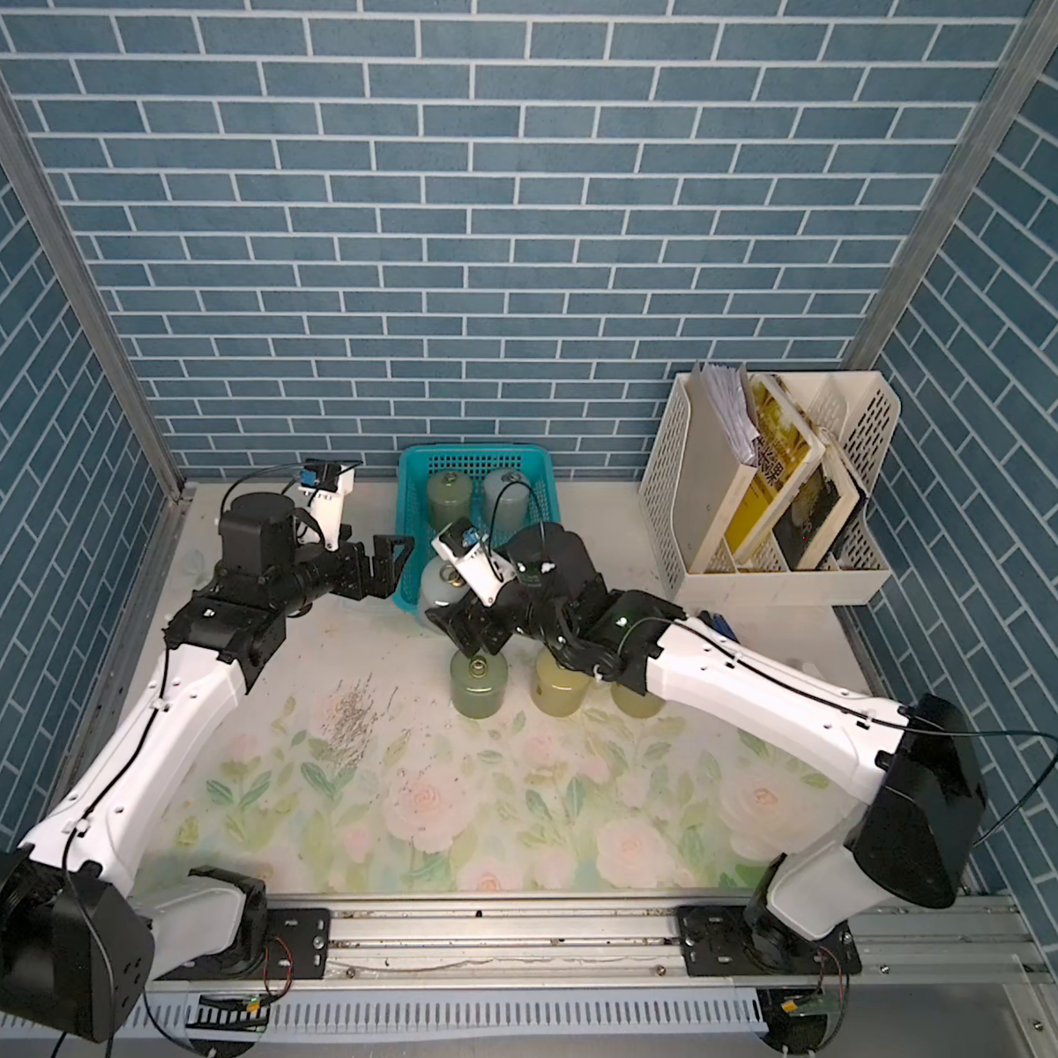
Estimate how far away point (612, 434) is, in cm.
119.8
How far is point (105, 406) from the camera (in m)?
1.05
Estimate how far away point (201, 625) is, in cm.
55.3
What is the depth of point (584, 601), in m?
0.59
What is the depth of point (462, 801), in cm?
86.3
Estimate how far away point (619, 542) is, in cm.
112.9
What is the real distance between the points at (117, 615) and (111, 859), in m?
0.78
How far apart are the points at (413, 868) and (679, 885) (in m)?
0.33
